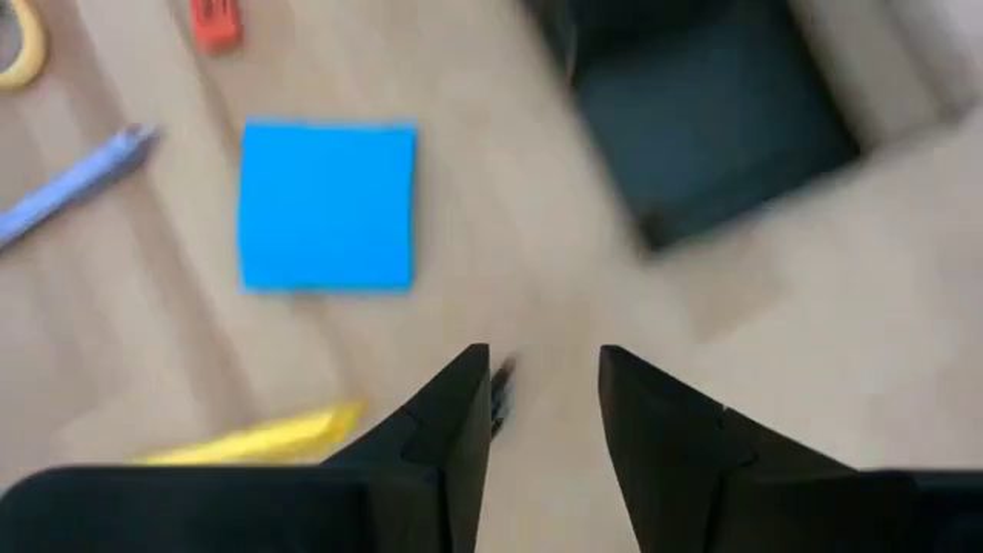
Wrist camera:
the blue pen camera depth	22.7 cm
left/right shift for the blue pen	Left by 18.5 cm
the blue pen height off gripper centerline, wrist view	Up by 2.8 cm
